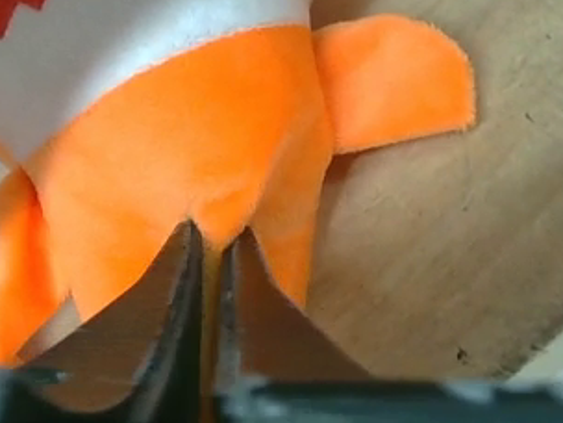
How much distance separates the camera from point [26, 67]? 5.9 in
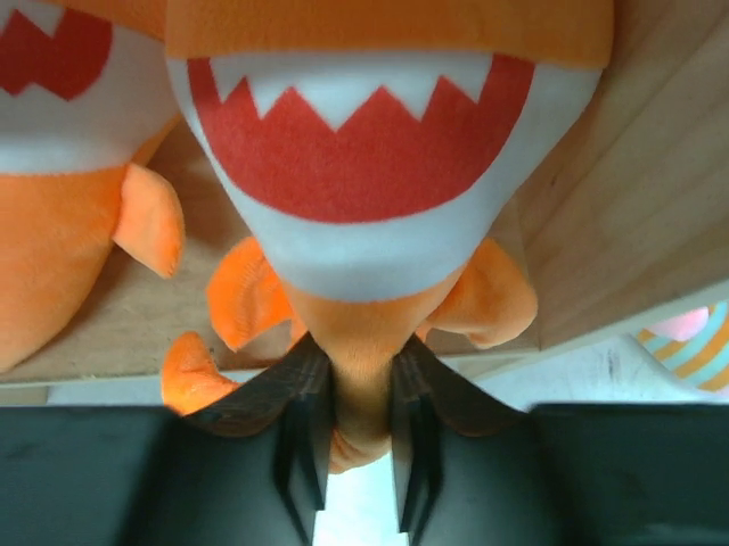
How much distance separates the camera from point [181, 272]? 7.9 in
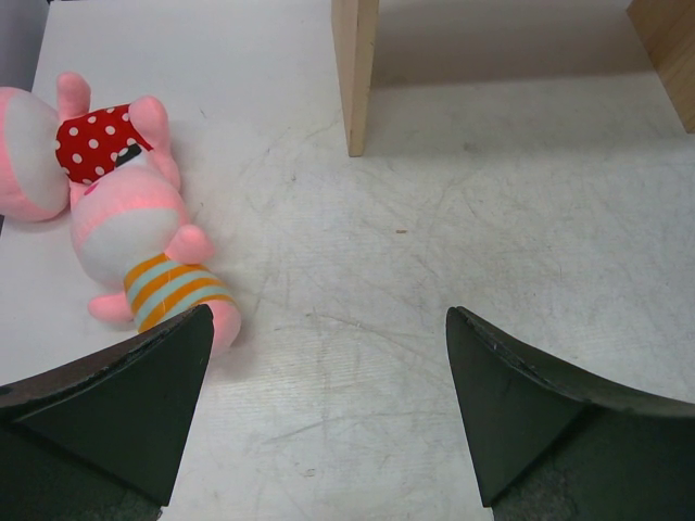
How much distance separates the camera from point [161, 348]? 4.2 in
